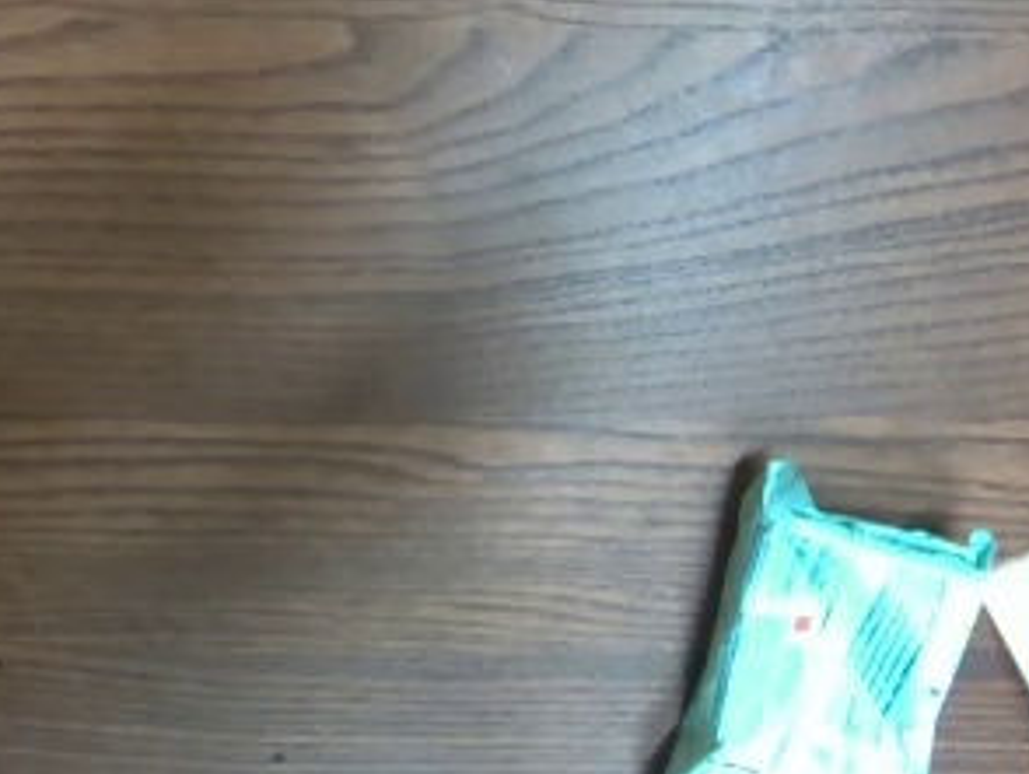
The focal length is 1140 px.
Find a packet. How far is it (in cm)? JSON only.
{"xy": [852, 597], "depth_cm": 32.5}
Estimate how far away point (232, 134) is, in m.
0.34
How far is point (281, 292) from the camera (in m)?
0.35
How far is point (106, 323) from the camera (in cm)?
34.4
